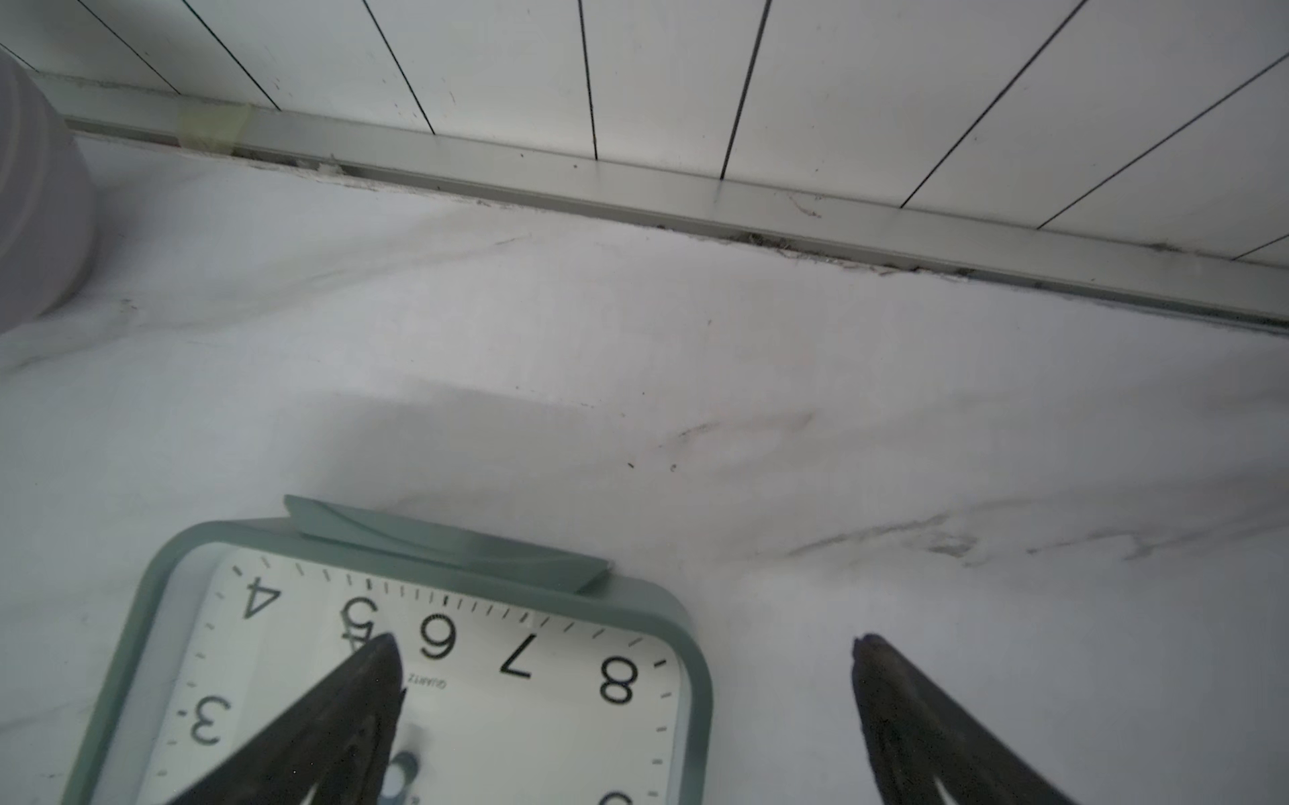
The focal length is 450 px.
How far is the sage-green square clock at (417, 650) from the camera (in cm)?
11.2
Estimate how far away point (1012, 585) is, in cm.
14.6
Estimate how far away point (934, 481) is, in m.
0.154
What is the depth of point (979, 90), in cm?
14.1
